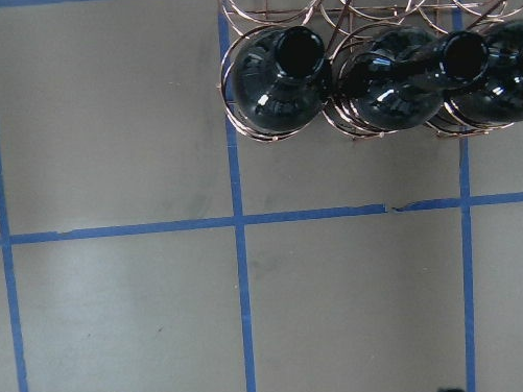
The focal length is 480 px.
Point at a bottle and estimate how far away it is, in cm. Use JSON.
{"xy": [281, 80], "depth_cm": 25.1}
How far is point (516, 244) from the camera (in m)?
0.51
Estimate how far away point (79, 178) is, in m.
0.50
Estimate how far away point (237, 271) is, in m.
0.51
